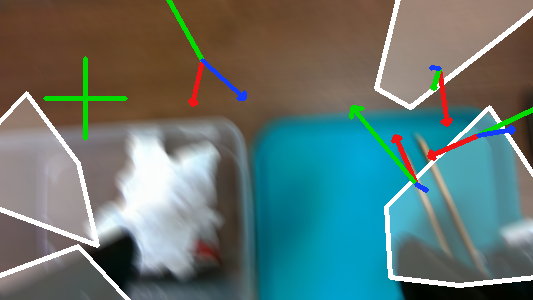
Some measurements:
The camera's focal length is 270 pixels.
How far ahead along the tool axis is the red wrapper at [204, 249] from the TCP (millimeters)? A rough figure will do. approx. 159 millimetres
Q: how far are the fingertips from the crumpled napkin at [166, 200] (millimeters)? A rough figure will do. approx. 259 millimetres
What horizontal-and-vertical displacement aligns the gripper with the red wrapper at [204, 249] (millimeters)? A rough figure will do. left by 72 millimetres; down by 168 millimetres
